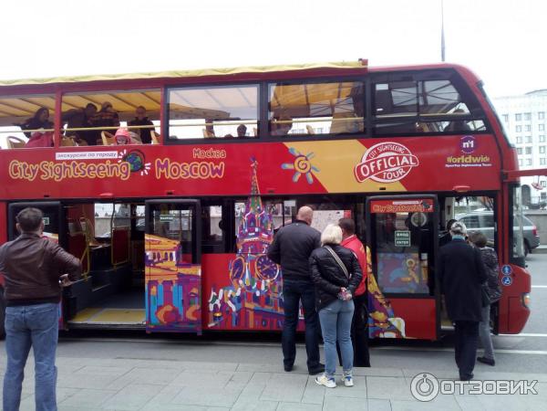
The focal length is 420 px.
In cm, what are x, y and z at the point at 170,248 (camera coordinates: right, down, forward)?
(-150, 63, 619)

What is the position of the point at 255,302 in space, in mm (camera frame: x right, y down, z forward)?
(-256, 1400, 6090)

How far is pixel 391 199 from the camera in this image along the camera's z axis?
573cm

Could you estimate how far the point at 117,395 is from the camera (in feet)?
14.7

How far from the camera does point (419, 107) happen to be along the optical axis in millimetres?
5762

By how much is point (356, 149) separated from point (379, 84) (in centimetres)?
95

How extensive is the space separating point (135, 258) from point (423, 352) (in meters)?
6.15

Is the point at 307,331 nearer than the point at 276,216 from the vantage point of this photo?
Yes

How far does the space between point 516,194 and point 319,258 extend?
319cm

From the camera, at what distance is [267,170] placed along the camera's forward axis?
5.98 meters

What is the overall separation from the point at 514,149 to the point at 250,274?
13.1 ft

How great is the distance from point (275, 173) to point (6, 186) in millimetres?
4139

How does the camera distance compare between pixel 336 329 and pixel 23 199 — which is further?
pixel 23 199

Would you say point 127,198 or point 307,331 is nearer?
point 307,331

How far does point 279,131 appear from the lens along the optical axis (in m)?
6.01

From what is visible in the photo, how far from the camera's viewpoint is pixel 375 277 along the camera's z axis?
5.82m

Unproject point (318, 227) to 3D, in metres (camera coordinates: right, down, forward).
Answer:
(0.64, 0.32, 5.98)

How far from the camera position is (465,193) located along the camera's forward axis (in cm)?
569

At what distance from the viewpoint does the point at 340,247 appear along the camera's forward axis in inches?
179

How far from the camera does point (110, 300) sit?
7.90 metres

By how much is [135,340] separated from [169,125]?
346 cm
